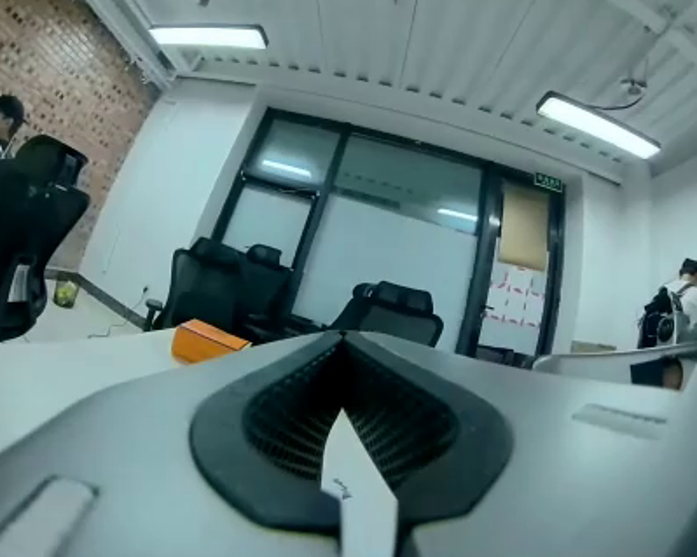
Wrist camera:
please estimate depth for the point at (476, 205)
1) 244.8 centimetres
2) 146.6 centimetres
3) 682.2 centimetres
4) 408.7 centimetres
1
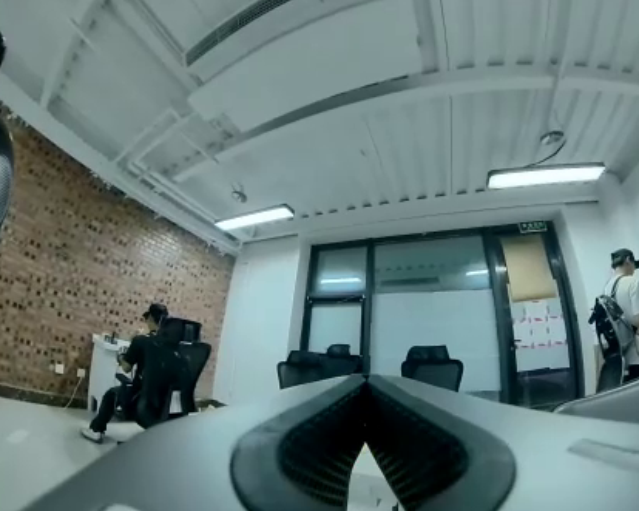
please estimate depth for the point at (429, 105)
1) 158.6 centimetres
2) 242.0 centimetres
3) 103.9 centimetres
1
